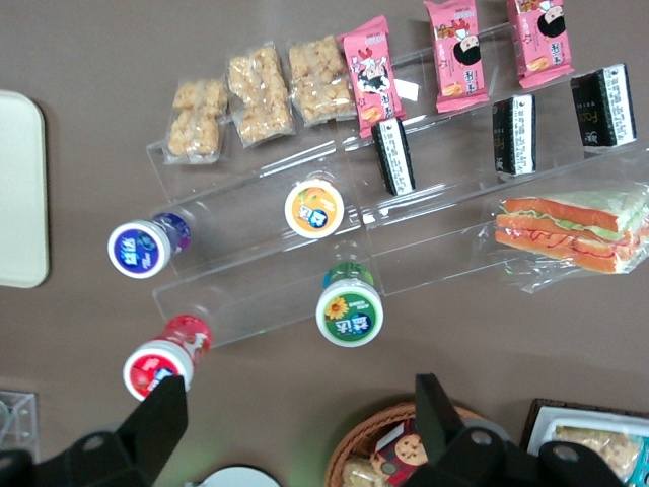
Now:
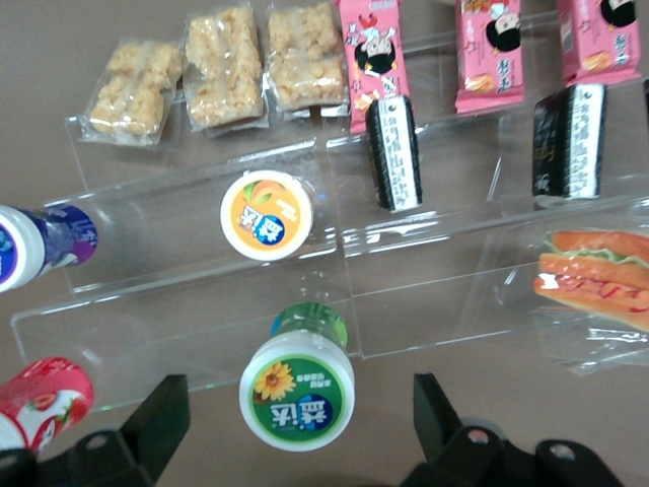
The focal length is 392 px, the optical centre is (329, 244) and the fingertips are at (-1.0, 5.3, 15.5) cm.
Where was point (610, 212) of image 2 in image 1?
[542, 182]
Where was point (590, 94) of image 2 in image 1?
[523, 103]
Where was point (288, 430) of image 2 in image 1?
[346, 335]
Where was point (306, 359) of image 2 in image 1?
[353, 294]
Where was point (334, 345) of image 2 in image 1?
[368, 285]
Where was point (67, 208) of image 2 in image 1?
[169, 215]
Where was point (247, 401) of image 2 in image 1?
[322, 321]
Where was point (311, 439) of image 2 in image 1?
[360, 339]
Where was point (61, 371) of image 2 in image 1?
[192, 322]
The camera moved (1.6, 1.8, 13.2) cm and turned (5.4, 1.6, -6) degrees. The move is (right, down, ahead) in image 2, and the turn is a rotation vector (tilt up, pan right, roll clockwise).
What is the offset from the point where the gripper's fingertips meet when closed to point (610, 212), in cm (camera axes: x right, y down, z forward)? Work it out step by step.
Match in image 1: (542, 182)
Lens distortion: small
Without the rotation = (542, 182) rotated by (-5.4, -1.6, 6) degrees = (530, 241)
Parallax in x = 530 - 610 = -80 px
Pixels from centre = 530 - 329 = 201 px
Depth = (focal length * move right - pixels from centre * move ahead) / parallax = (392 * 1.6 - 201 * 13.2) / (-80) = (627.2 - 2653.2) / (-80) = -2026 / (-80) = 25.3 cm
Right of the camera ≈ 18.5 cm
Down from the camera ≈ -2.1 cm
From the fingertips = (right, down, depth) - fingertips = (18.5, -2.1, 25.3) - (-1.0, 5.3, 15.5) = (19.5, -7.4, 9.8) cm
Between the fingers? no
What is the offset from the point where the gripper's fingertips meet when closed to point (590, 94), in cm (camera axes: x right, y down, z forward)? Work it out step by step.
Match in image 1: (523, 103)
Lens distortion: small
Without the rotation = (523, 103) rotated by (-5.4, -1.6, 6) degrees = (516, 164)
Parallax in x = 516 - 590 = -74 px
Pixels from centre = 516 - 329 = 187 px
Depth = (focal length * move right - pixels from centre * move ahead) / parallax = (392 * 1.6 - 187 * 13.2) / (-74) = (627.2 - 2468.4) / (-74) = -1841.2 / (-74) = 24.9 cm
Right of the camera ≈ 16.8 cm
Down from the camera ≈ -9.6 cm
From the fingertips = (right, down, depth) - fingertips = (16.8, -9.6, 24.9) - (-1.0, 5.3, 15.5) = (17.8, -14.9, 9.4) cm
Between the fingers? no
